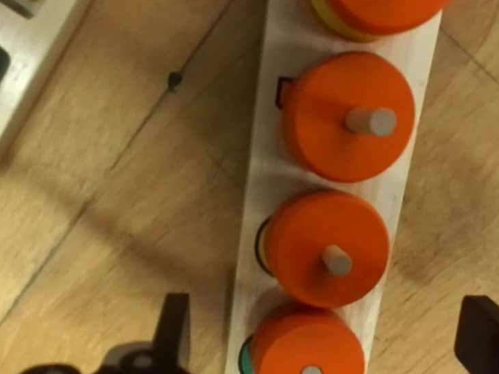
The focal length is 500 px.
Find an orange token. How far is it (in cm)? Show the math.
Pixel: (349, 104)
Edges: (288, 148), (409, 88)
Apparent size = √((409 - 288)² + (148 - 88)²) = 135 px
Real size ≈ 3.7 cm
Distance from the camera = focal length × real size / apparent size = 500 × 3.7 / 135 = 13.7 cm
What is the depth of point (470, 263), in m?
0.19
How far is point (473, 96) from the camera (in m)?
0.17
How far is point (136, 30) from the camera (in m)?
0.16
